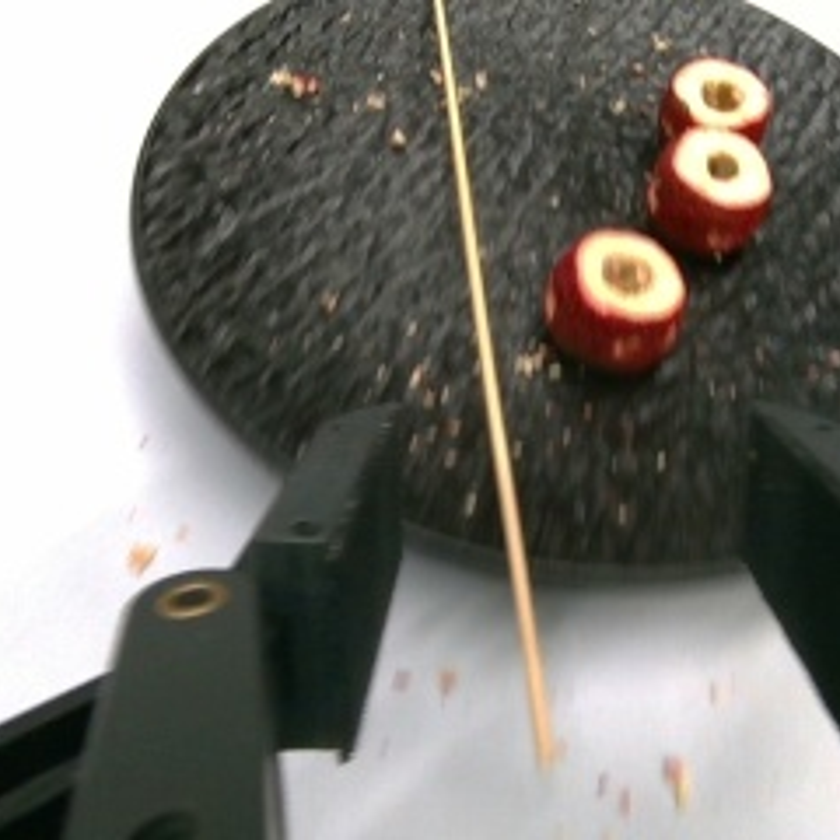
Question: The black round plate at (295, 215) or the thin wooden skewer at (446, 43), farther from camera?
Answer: The thin wooden skewer

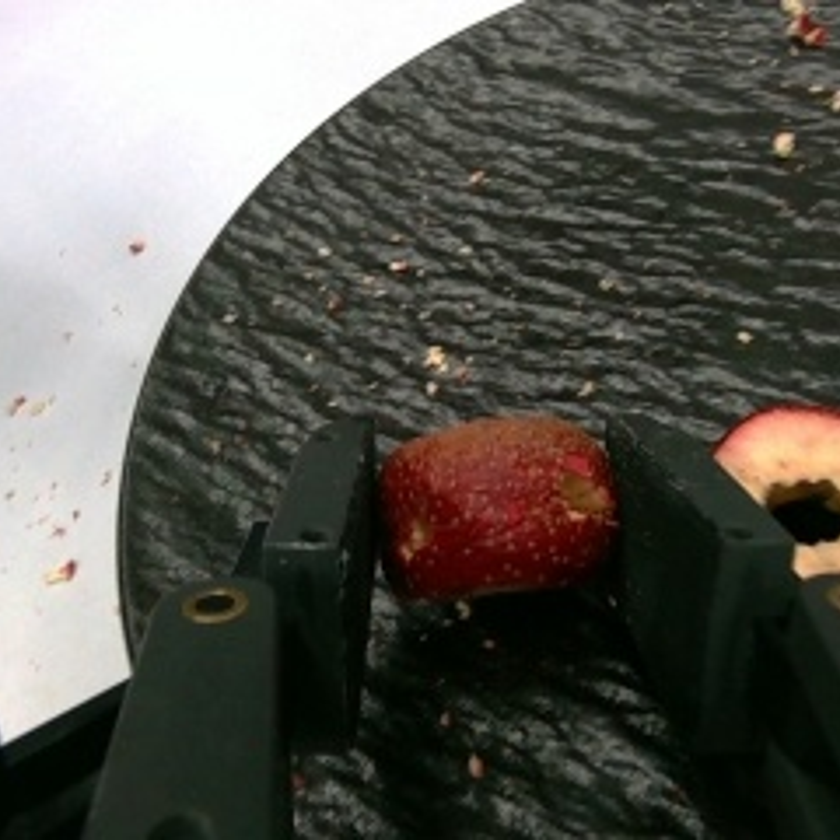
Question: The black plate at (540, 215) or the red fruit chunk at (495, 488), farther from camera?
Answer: The black plate

